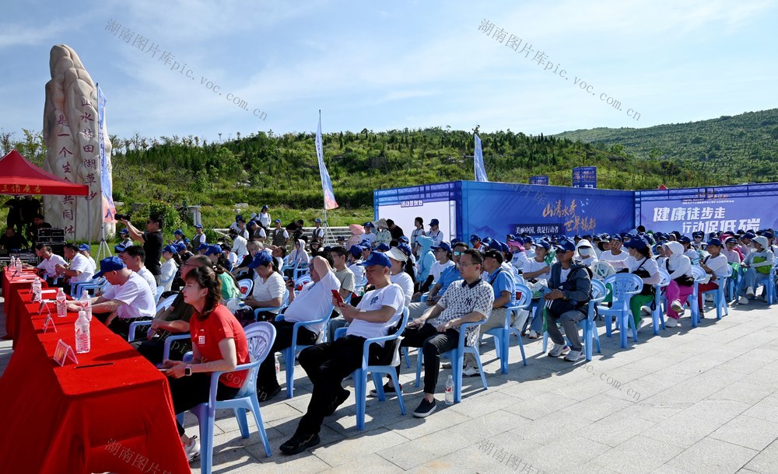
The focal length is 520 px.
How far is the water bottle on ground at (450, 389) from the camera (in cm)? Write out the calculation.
Opposite edges: (449, 374), (449, 404)
Actual size ≈ 25.5 cm
Size in pixels = 404 - 374 = 30 px
Distance from the camera = focal length * actual size / size in pixels = 520 * 25.5 / 30 = 442.0 cm
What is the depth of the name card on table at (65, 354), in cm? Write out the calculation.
Opposite edges: (62, 339), (62, 366)
Actual size ≈ 14.7 cm
Size in pixels = 366 - 339 = 27 px
Distance from the camera = focal length * actual size / size in pixels = 520 * 14.7 / 27 = 283.1 cm
